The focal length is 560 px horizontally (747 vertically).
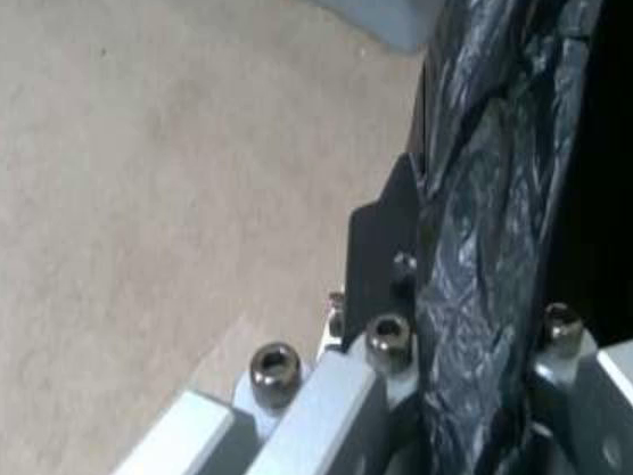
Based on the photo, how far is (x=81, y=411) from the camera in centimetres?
54.5

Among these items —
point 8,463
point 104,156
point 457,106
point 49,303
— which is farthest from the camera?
point 104,156

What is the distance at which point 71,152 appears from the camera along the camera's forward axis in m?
0.723

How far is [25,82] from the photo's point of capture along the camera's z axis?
80.8cm

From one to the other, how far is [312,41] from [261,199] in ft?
0.702

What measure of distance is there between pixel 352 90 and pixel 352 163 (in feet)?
0.308

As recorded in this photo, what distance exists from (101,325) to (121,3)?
1.444ft

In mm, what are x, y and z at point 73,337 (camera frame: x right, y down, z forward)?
(-243, 75, 588)

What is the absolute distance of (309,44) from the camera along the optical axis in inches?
29.62

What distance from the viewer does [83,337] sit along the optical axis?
1.921 ft

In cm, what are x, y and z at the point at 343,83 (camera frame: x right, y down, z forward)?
(3.6, -14.7, 70.8)

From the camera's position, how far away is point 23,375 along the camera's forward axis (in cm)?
57.6

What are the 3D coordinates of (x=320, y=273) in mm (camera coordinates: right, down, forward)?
(6, 28, 577)

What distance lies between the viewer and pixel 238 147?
683 millimetres

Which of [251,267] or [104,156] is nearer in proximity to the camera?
[251,267]

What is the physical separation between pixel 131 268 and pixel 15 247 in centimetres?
14.9

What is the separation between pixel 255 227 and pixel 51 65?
0.407 meters

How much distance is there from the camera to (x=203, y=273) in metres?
0.600

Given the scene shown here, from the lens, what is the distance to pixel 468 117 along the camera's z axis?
0.109 m

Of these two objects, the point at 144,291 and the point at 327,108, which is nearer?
the point at 144,291

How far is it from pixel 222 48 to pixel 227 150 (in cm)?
15.2

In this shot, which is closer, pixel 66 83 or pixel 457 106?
pixel 457 106

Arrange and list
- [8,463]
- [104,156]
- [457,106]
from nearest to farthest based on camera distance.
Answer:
[457,106], [8,463], [104,156]
